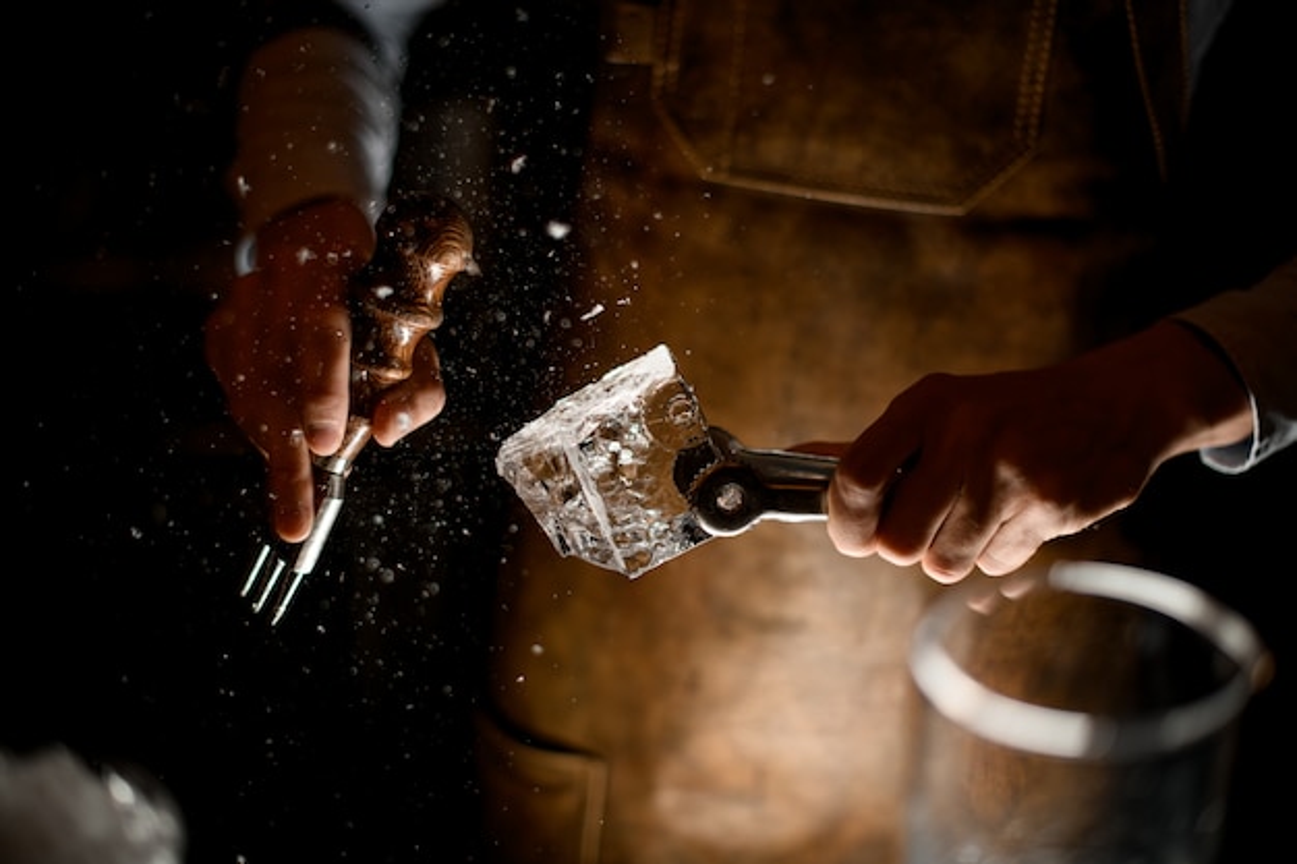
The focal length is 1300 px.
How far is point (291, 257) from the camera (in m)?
0.449
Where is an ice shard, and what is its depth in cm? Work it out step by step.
Location: (612, 467)
Edge pixels: (579, 556), (657, 347)
Apparent size = sqrt((657 - 579)**2 + (556 - 347)**2) = 223 px
Actual size ~ 7.3 cm
Depth = focal length * actual size / apparent size = 1300 * 7.3 / 223 = 42.6 cm
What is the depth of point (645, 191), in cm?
52.6
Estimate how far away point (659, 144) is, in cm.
52.4
